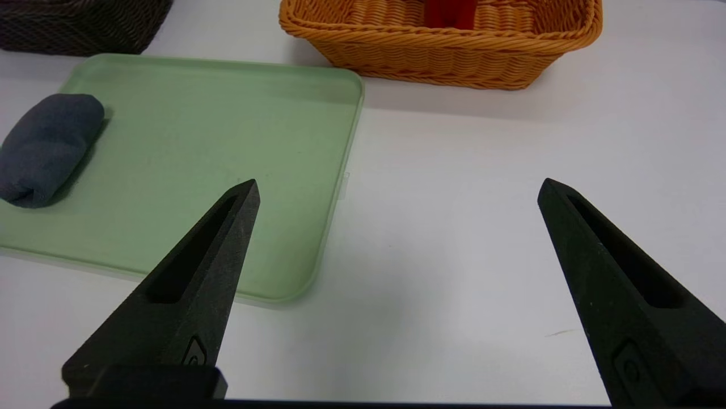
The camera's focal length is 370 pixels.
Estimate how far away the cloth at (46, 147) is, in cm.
36.7
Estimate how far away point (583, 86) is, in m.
0.391
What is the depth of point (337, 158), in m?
0.375
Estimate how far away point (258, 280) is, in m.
0.323
